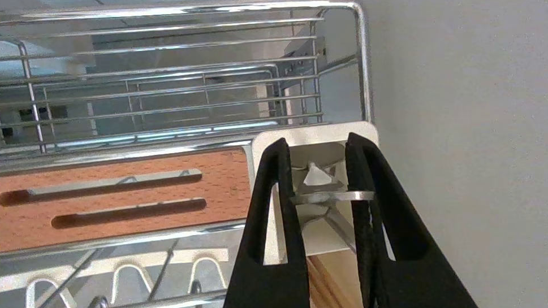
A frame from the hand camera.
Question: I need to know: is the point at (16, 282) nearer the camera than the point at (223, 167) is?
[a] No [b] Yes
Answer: a

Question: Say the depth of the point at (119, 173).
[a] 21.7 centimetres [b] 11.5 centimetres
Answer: a

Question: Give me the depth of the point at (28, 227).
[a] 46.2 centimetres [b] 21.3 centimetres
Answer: b

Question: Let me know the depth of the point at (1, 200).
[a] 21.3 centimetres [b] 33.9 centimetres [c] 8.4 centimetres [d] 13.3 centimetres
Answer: a

